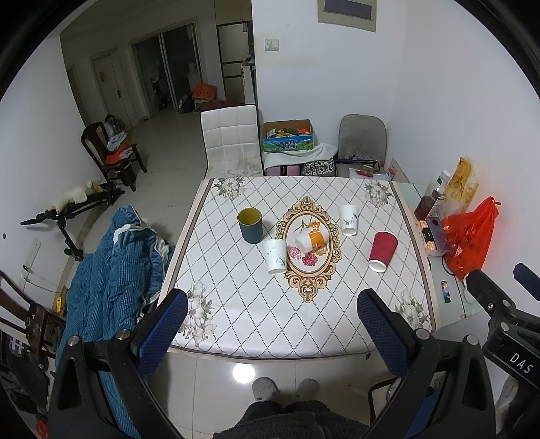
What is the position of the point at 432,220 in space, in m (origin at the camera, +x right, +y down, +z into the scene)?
(0.618, -0.034, 0.620)

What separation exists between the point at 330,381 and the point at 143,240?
1343 mm

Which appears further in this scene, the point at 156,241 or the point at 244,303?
the point at 156,241

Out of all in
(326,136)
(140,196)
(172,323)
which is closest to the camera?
(172,323)

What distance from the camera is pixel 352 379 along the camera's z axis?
92.0 cm

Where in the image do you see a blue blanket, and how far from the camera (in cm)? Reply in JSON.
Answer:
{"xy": [111, 267], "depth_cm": 87.3}

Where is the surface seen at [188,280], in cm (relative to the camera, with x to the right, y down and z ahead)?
(-25.9, 16.0, 59.8)

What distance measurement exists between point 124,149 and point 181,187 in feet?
2.847

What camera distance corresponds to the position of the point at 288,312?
534mm

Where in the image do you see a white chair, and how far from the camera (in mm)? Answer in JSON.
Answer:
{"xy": [231, 142], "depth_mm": 1366}

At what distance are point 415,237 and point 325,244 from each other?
0.374 m

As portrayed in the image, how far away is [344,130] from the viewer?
133.4cm

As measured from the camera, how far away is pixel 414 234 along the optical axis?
66.3 cm

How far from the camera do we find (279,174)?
140.8 cm

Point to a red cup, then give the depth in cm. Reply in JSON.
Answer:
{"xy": [381, 251], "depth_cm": 56.5}

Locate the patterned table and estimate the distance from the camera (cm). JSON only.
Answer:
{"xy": [256, 314], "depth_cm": 53.3}

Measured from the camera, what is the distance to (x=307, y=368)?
99.7 cm

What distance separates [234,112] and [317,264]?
3.795 ft

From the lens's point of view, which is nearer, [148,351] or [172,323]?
[148,351]

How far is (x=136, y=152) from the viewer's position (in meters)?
2.005

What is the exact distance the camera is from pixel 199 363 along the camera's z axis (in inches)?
39.64
